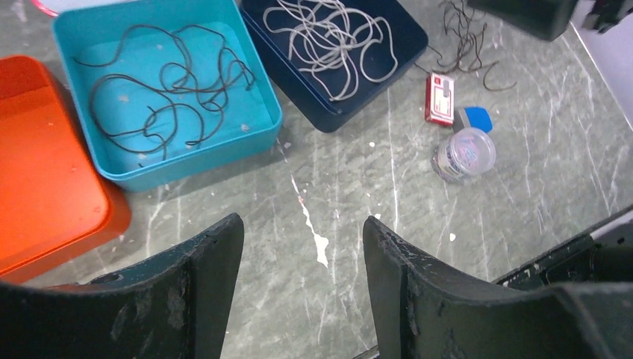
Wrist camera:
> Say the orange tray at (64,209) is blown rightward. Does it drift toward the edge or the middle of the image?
the middle
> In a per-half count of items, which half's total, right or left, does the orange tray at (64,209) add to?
left
